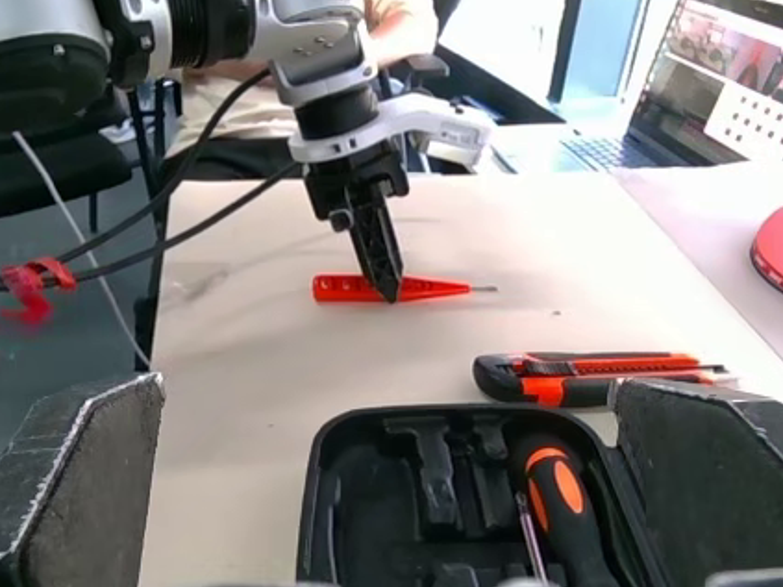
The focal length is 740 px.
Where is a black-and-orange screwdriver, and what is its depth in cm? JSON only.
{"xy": [561, 508], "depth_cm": 31.5}
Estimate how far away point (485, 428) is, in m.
0.352
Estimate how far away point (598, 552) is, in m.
0.300
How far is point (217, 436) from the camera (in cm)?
37.1
